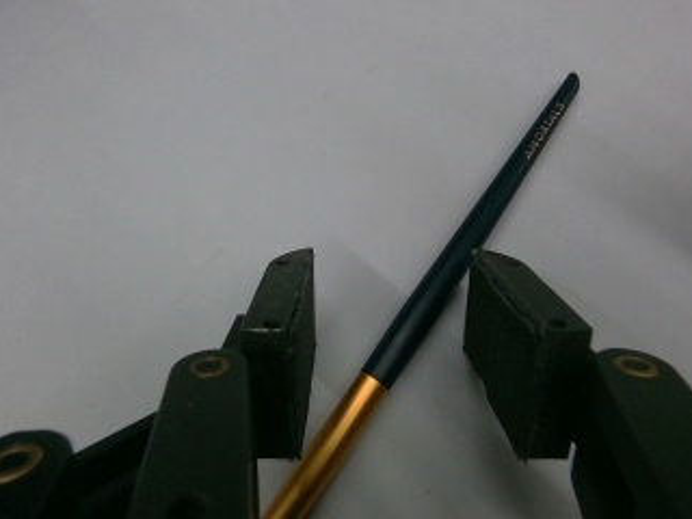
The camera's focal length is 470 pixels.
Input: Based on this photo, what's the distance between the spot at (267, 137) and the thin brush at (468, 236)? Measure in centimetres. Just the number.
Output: 6.3
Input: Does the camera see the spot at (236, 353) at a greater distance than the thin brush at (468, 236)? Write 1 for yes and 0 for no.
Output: 0
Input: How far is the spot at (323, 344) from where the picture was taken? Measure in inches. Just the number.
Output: 4.2
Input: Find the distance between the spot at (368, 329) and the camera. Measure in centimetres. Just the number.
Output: 10.9
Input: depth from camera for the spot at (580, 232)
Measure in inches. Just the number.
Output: 4.7
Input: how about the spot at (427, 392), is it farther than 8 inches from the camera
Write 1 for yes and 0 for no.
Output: 0
